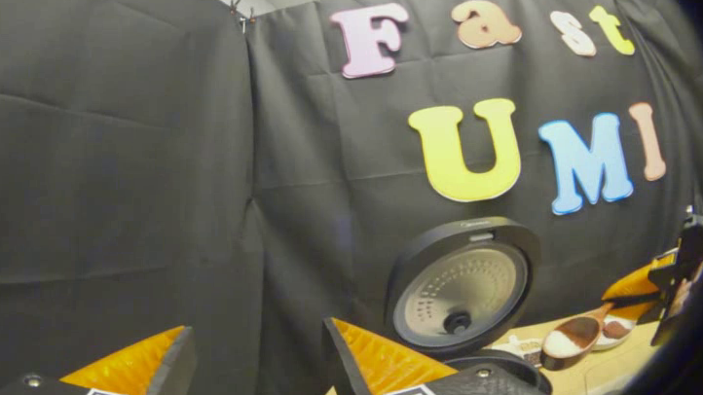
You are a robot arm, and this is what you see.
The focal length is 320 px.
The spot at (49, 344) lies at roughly 12 in from the camera.
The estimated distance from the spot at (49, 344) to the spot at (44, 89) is 24 in.
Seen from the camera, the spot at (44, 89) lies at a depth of 14 in.
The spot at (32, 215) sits 13 in from the camera.
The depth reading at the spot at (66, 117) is 16 in.
